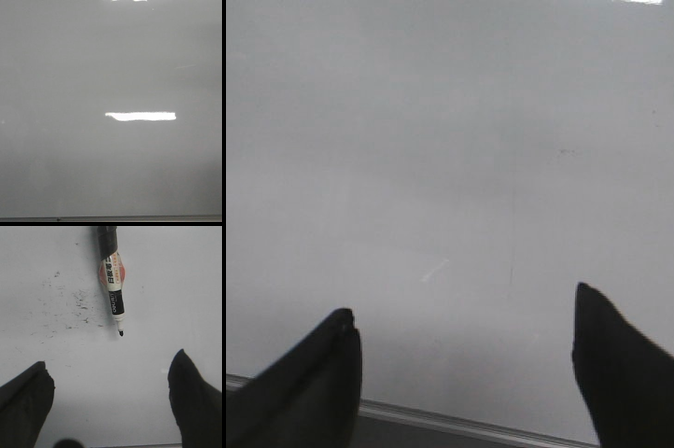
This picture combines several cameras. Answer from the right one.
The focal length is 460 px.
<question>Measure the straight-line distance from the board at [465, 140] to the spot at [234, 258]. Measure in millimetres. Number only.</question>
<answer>204</answer>
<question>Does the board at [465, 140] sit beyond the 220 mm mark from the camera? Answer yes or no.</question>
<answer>Yes</answer>
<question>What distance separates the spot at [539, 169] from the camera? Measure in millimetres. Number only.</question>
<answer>294</answer>
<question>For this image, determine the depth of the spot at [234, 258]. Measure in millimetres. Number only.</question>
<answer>360</answer>
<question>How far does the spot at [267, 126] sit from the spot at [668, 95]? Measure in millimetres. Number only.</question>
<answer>252</answer>
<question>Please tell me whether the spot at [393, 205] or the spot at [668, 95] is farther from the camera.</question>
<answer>spot at [393, 205]</answer>
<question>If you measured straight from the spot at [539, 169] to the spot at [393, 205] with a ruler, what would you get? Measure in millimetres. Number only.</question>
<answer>103</answer>
